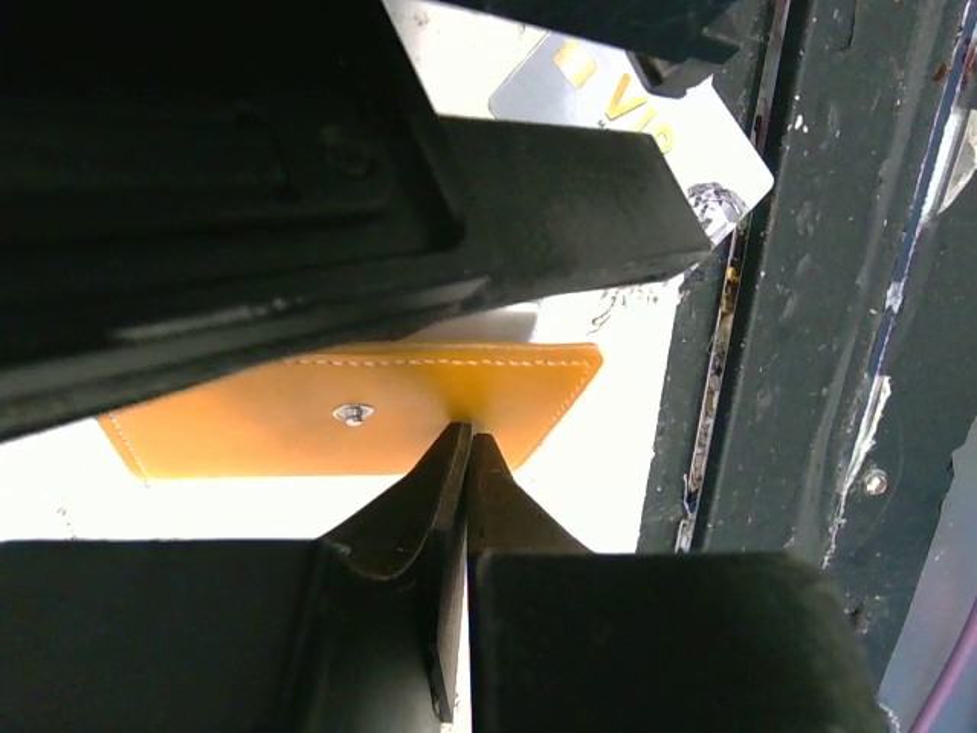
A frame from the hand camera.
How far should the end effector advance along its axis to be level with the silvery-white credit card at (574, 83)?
9.0 centimeters.
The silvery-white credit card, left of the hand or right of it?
Right.
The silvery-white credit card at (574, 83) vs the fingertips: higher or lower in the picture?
Higher.
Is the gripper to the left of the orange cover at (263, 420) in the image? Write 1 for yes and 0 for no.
0
